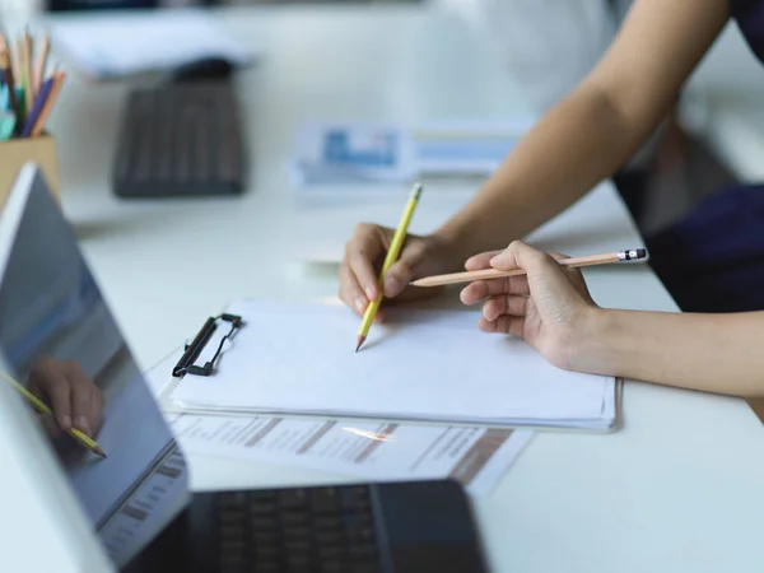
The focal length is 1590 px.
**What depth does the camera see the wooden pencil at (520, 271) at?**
119.3 cm

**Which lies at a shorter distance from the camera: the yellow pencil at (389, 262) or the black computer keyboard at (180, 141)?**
the yellow pencil

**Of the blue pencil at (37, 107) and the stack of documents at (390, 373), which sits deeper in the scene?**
the blue pencil

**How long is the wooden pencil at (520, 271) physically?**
17.1 cm

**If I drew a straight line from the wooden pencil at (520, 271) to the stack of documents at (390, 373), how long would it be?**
12.8 cm

